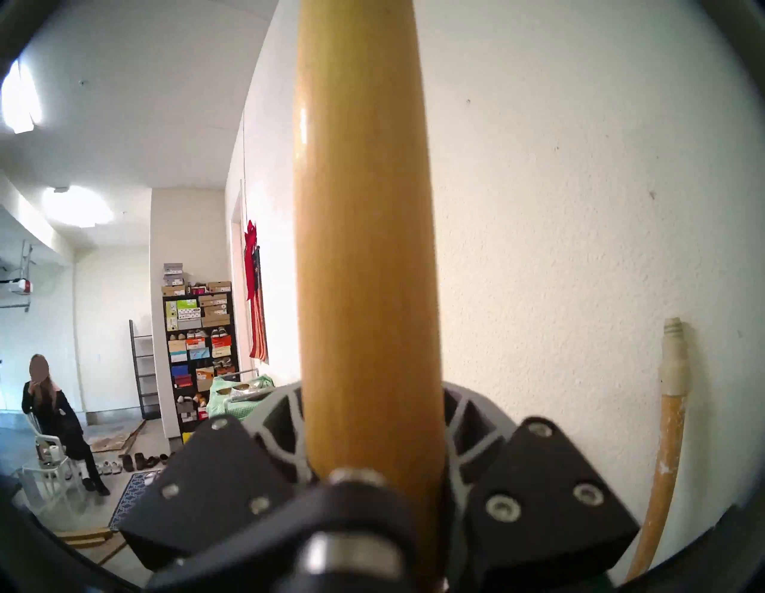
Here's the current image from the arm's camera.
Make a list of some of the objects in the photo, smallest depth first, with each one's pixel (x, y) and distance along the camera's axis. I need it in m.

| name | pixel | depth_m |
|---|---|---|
| red cloth | [259, 351] | 1.976 |
| blue patterned rug | [136, 485] | 2.264 |
| black metal shelf | [151, 411] | 4.598 |

